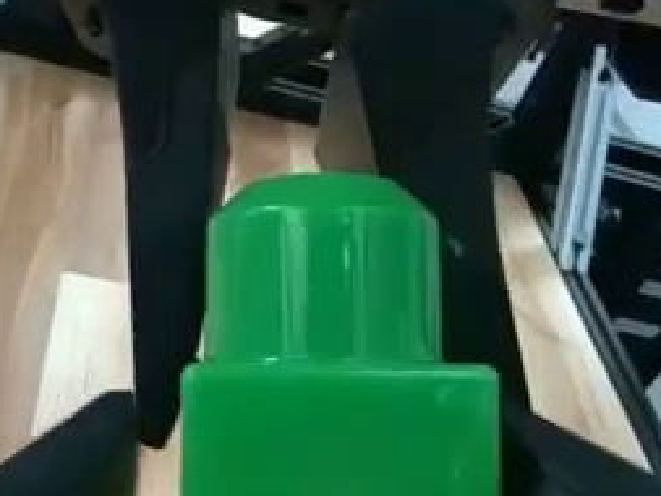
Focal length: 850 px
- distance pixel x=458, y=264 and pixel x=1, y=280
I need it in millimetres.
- Around 328mm, point to point.
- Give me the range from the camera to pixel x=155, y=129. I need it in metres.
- That's 0.114m.
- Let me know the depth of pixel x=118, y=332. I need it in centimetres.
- 39.3cm from the camera.
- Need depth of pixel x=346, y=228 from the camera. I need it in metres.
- Approximately 0.088m.
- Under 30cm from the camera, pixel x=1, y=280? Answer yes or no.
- no
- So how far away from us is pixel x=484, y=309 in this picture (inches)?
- Approximately 4.5in.
